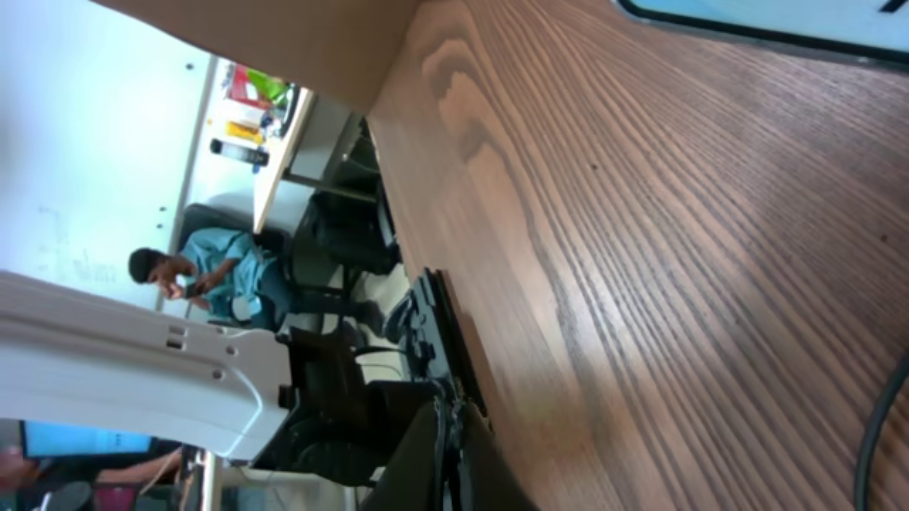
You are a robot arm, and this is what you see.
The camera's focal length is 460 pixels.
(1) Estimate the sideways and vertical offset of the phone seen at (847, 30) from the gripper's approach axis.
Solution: Go 0.174 m right and 0.077 m up.
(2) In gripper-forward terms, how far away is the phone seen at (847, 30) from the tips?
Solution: The phone seen at (847, 30) is 0.154 m ahead.
